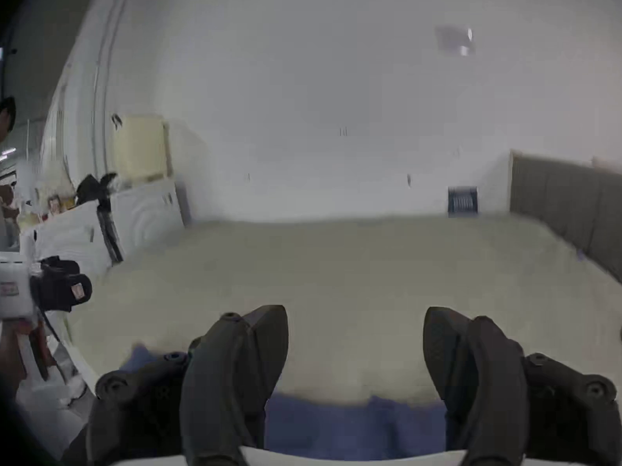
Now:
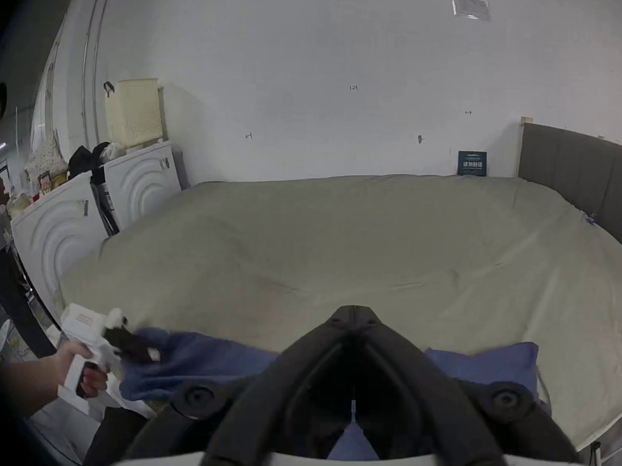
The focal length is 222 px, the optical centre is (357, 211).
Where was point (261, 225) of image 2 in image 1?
[249, 265]
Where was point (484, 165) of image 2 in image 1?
[475, 201]
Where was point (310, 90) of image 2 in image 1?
[303, 133]
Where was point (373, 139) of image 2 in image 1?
[363, 180]
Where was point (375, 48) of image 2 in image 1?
[363, 91]
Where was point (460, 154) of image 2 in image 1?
[450, 191]
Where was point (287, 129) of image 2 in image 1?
[282, 171]
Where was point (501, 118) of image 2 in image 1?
[490, 153]
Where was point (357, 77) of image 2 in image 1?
[347, 120]
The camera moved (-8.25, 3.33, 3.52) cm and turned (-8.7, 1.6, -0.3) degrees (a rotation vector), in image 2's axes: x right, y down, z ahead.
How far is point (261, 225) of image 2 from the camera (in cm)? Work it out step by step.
Same point in image 1: (249, 265)
Lens distortion: too large to triangulate
Depth: about 66.0 cm
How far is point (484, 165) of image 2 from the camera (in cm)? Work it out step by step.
Same point in image 1: (475, 201)
Lens distortion: too large to triangulate
Depth: about 112.1 cm
